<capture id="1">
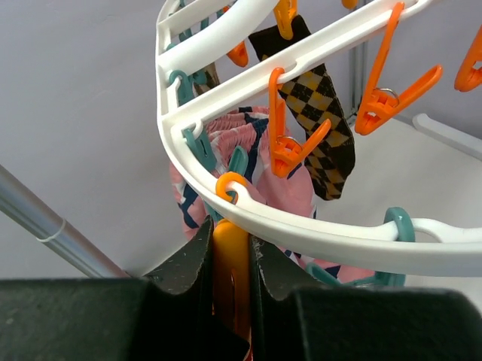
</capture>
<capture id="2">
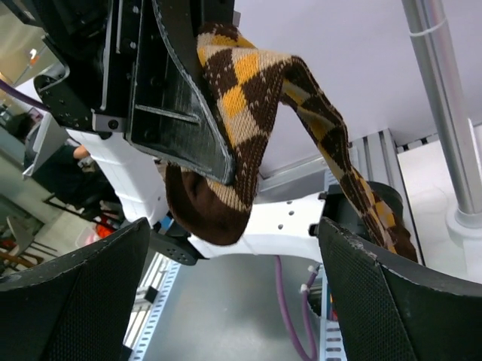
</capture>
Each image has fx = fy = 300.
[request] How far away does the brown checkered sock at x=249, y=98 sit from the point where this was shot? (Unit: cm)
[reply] Approx. 11.8 cm
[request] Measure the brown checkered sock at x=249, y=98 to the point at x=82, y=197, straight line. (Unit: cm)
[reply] Approx. 264.3 cm
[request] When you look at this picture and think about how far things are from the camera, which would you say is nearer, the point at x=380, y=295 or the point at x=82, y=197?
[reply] The point at x=380, y=295
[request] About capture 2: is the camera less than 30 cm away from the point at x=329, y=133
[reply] Yep
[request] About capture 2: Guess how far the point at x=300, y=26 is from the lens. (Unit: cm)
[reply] Approx. 47.1 cm
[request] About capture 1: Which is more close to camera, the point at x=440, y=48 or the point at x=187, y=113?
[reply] The point at x=187, y=113
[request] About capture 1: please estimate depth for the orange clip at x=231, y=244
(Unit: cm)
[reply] Approx. 11.0 cm
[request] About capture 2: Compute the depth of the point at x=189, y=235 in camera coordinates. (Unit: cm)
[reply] Approx. 41.0 cm
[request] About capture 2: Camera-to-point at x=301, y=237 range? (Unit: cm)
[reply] Approx. 30.1 cm
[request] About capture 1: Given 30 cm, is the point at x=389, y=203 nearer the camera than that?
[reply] Nope
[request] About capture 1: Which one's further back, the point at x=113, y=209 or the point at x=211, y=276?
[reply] The point at x=113, y=209
